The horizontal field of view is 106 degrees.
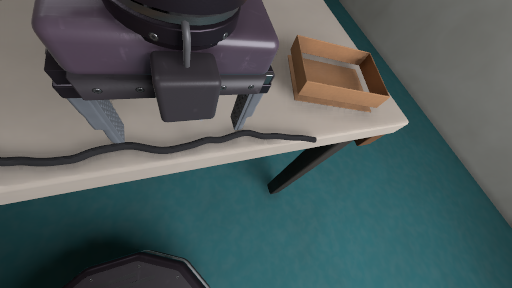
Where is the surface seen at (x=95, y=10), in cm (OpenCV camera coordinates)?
(-6.8, -5.7, 8.2)

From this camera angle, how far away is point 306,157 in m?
0.684

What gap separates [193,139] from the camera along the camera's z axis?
28.5 cm

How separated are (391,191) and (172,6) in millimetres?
1560

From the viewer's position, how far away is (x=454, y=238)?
4.041 ft

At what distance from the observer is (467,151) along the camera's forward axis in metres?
1.561

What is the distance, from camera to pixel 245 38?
10.5 centimetres

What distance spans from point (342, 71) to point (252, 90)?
0.397 metres

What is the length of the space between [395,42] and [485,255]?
73.15 inches

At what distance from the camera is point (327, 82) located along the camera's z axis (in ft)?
1.392

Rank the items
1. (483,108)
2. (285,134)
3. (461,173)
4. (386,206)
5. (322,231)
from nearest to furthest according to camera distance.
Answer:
1. (285,134)
2. (322,231)
3. (386,206)
4. (483,108)
5. (461,173)

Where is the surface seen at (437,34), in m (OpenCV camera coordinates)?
(1.522, -0.918, 1.628)

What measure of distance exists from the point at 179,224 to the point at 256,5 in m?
0.948

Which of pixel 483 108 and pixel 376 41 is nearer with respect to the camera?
pixel 483 108

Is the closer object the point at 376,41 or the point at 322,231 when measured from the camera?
the point at 322,231

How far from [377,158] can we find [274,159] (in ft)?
2.573

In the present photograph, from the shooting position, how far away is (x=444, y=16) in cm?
157.1

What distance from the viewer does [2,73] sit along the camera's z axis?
0.259 meters

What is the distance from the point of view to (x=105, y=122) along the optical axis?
15.4 cm

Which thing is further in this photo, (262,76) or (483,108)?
(483,108)

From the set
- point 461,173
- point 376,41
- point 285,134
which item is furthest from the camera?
point 376,41

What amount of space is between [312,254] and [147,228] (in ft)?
2.571

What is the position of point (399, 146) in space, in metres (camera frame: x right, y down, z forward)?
(1.107, 0.019, 1.497)
